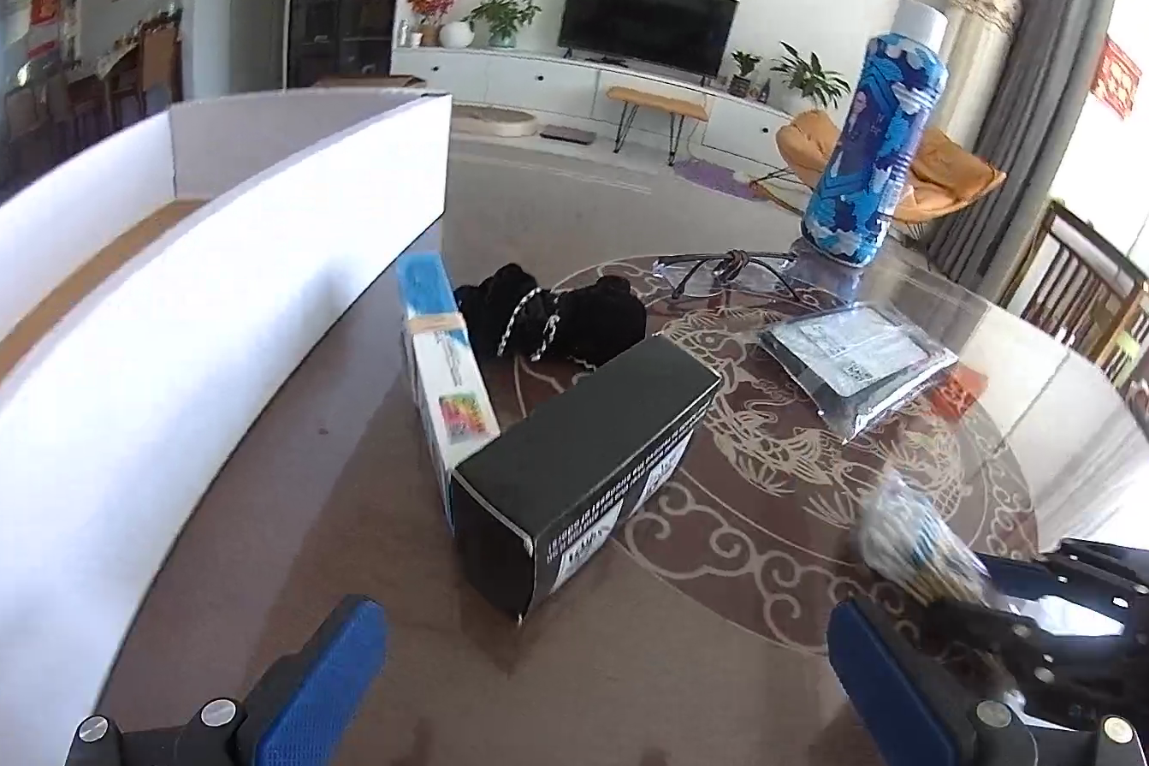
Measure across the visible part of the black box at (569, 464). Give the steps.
True size ≈ 11.1 cm
Edge pixels: (462, 572), (685, 350)
Apparent size = √((685 - 462)² + (572 - 350)²) = 315 px
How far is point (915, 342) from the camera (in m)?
0.367
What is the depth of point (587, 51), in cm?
224.3
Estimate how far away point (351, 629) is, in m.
0.093
